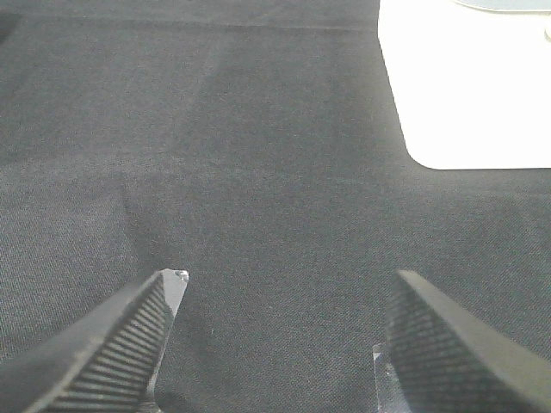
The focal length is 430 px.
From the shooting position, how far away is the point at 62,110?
0.548 meters

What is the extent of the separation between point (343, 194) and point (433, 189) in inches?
3.67

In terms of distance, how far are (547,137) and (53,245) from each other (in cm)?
48.8

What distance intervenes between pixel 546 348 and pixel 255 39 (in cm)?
51.7

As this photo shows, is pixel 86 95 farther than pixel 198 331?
Yes

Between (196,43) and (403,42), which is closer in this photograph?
(403,42)

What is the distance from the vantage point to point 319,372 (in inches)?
13.26

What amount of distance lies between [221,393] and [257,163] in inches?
9.38

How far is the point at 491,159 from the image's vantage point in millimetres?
447

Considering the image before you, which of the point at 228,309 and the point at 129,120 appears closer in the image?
the point at 228,309

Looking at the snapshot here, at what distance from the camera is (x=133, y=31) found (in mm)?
660

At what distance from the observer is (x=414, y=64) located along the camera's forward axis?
0.436 meters

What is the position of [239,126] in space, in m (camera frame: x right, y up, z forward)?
(-0.043, 0.079, 0.519)

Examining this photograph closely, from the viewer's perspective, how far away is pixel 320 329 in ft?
1.173

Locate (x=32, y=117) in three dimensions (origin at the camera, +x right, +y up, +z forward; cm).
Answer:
(-30.3, 9.3, 54.1)

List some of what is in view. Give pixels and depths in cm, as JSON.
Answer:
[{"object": "white board", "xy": [465, 85], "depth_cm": 37.8}]

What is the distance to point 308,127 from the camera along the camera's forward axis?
20.19 inches

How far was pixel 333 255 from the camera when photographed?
40.1 cm
